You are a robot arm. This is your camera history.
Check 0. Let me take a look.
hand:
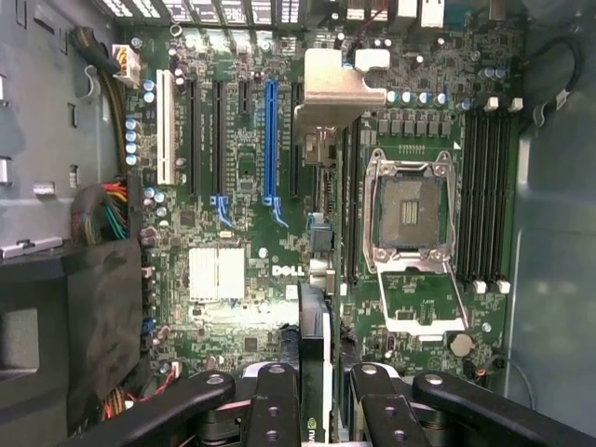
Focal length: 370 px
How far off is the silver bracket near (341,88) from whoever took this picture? about 10.7 centimetres
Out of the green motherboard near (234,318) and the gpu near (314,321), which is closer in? the gpu
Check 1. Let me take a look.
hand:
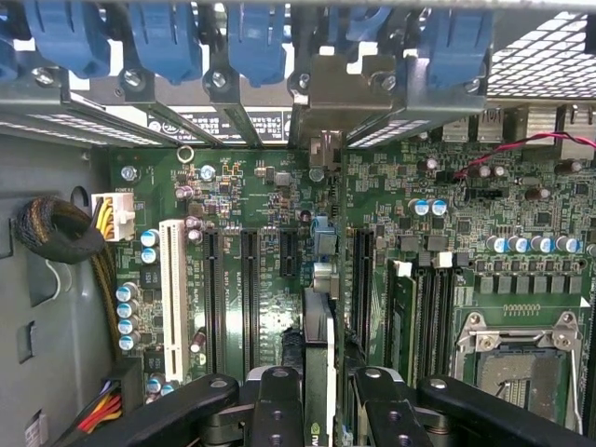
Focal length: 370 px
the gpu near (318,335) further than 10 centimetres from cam yes
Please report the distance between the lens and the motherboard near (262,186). about 19.8 centimetres
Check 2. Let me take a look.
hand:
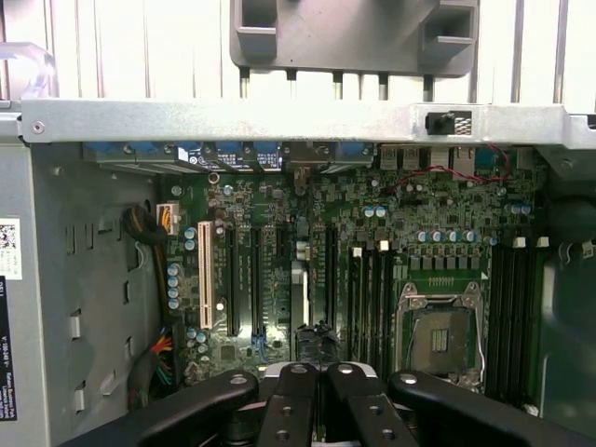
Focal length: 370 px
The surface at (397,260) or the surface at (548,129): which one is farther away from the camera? the surface at (397,260)
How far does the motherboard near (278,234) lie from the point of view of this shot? about 29.9 centimetres
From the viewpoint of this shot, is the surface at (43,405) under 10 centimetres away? no
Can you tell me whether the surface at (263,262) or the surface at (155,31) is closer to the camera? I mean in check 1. the surface at (155,31)
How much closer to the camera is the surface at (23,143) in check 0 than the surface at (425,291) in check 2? 12.4 centimetres
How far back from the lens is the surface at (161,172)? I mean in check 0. about 28.0 centimetres
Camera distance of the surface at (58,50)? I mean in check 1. about 7.4 centimetres
